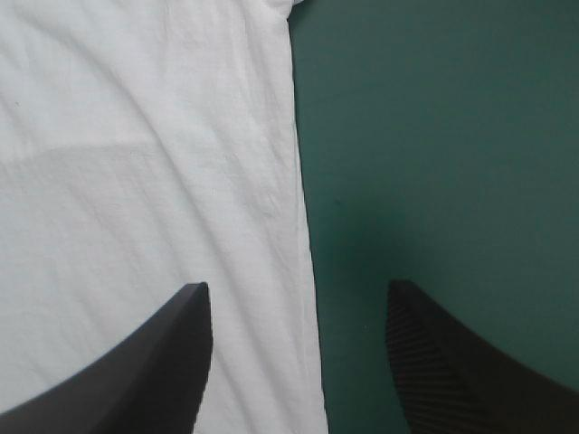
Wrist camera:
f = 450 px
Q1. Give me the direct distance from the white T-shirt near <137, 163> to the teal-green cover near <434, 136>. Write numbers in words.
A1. Nineteen centimetres

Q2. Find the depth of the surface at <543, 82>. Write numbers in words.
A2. Twenty-seven centimetres

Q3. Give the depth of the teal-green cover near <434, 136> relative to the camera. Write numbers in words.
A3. Twenty-seven centimetres

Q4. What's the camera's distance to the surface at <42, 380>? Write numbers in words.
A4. Thirty centimetres

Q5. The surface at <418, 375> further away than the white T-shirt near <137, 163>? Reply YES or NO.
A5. NO

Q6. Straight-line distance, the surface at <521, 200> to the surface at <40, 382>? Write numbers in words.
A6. Thirty-three centimetres

